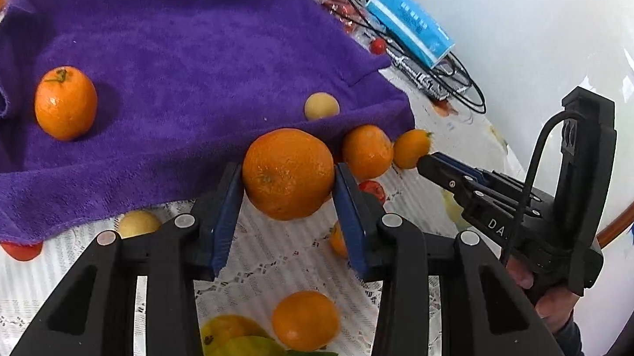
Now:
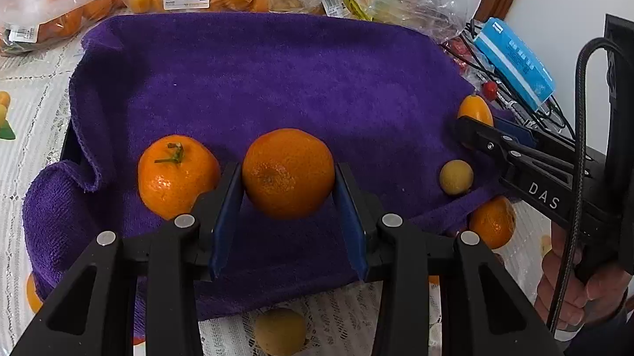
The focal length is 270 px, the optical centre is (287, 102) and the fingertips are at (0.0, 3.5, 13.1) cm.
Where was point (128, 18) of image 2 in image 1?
out of view
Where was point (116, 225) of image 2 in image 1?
[20, 151]
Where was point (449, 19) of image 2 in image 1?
out of view
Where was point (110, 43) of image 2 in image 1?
[24, 7]
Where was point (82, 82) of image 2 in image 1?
[2, 37]
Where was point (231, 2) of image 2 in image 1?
out of view
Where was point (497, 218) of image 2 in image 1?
[368, 143]
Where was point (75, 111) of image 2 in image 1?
out of view
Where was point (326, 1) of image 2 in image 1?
out of view
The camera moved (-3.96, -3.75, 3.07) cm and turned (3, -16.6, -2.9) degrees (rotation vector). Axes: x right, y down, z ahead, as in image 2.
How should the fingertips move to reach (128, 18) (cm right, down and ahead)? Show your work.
In image 1: out of view, so can't triangulate
Depth ~ 19.3 cm
Right of the camera ~ -13.6 cm
Down from the camera ~ -7.2 cm
From the fingertips = (right, down, depth) - fingertips = (-13.6, -7.2, 19.3) - (0.0, 3.5, 13.1) = (-13.6, -10.7, 6.2) cm
Would closing now pinch that exact spot? no
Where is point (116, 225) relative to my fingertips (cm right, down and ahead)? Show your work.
In image 1: (20, 151)
Lens distortion: too large to triangulate
Depth ~ 11.3 cm
Right of the camera ~ -9.2 cm
Down from the camera ~ 6.7 cm
From the fingertips = (right, down, depth) - fingertips = (-9.2, 6.7, 11.3) - (0.0, 3.5, 13.1) = (-9.2, 3.2, -1.8) cm
Would closing now pinch that exact spot? no
